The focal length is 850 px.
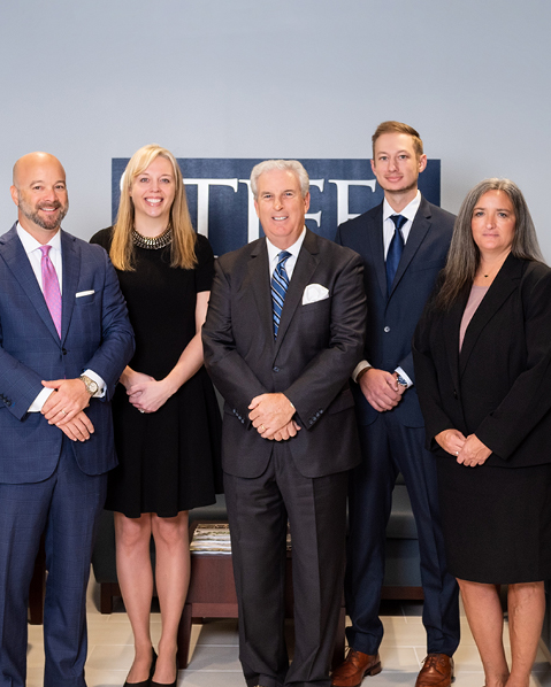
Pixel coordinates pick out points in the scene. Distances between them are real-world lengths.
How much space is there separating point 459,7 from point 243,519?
329cm

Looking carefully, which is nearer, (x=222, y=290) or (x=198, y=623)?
(x=222, y=290)

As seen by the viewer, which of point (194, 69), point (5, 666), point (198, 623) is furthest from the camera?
point (194, 69)

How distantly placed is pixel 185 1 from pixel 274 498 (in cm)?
308

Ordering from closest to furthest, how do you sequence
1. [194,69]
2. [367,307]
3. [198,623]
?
[367,307]
[198,623]
[194,69]

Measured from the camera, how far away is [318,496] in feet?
10.1

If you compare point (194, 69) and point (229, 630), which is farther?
point (194, 69)

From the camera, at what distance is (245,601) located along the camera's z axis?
3165 millimetres

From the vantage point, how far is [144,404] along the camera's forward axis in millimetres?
3238

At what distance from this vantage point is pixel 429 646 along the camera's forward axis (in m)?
3.41

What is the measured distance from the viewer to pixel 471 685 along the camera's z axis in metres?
3.37

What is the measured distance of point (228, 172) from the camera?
4.91 meters

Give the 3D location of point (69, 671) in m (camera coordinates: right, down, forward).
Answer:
(-0.75, 1.19, 3.07)

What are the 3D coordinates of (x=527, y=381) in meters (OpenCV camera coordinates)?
(0.85, 0.13, 2.88)

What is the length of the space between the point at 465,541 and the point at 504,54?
121 inches

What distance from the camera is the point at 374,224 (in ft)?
11.5

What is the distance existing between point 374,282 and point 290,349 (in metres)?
0.57

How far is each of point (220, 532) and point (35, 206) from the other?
5.39ft

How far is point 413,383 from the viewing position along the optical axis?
130 inches

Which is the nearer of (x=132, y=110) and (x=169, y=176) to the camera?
(x=169, y=176)

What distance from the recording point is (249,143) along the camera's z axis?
4.93 meters

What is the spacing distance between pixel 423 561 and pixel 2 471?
65.3 inches

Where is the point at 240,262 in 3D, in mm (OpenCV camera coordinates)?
(-129, -303, 3204)
